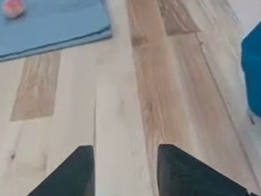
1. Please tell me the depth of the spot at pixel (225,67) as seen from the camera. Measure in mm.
Roughly 409 millimetres.
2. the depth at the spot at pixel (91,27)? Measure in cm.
Its depth is about 49.9 centimetres.
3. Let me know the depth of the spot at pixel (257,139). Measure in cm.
The camera is 32.9 centimetres from the spot at pixel (257,139).
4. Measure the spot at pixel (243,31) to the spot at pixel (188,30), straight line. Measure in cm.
Estimated: 6.3 centimetres.
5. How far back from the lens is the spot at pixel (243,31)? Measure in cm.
About 45.7 centimetres.
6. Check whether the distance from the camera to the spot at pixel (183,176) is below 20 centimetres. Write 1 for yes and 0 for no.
1
